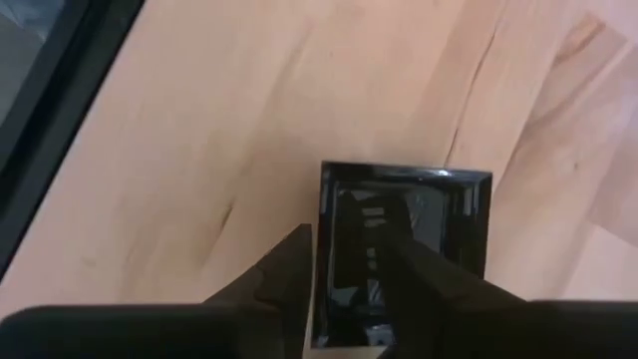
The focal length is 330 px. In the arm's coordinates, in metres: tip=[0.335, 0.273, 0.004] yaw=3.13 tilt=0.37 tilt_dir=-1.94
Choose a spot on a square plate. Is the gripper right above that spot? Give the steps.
Square plate: at (439, 229)
Spot straight below the gripper: (348, 237)
Error right in the picture ~ 0.032 m
Error up in the picture ~ 0.001 m
Picture right, in the arm's axes = (cos(yaw), sin(yaw)) = (cos(3.13), sin(3.13)) = (-1.000, 0.012)
Picture up, in the arm's axes = (-sin(yaw), cos(yaw)) = (-0.012, -1.000)
Move = error right * picture right + error up * picture up = 0.032 * (-1.000, 0.012) + 0.001 * (-0.012, -1.000) = (-0.032, -0.001) m
Goal = tip + move = (0.335, 0.273) + (-0.032, -0.001) = (0.303, 0.272) m
Distance to move = sqrt((-0.032)**2 + (-0.001)**2) = 0.032 m
Lined up (within 0.02 m)? 0.032 >= 0.02, so no
